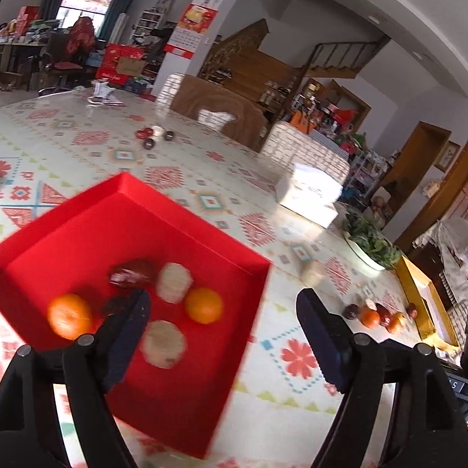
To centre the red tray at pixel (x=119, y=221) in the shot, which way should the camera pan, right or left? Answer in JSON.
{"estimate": "left"}
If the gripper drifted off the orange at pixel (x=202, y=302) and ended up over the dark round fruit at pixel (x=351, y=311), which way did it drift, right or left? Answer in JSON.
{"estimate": "right"}
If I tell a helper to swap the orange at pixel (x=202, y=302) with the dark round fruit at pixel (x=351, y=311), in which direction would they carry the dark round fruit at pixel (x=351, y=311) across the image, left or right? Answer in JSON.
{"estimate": "left"}
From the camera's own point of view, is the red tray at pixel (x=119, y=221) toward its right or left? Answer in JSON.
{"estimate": "left"}
